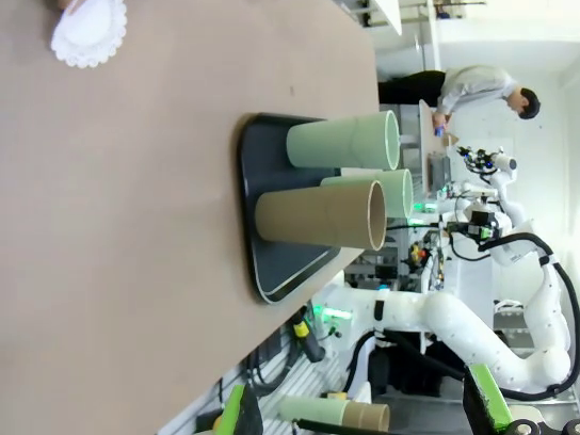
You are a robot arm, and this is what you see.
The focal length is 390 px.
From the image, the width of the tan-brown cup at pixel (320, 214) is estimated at 73 millimetres.
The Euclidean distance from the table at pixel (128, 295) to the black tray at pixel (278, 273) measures 277 millimetres.
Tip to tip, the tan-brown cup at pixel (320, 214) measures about 172 millimetres.
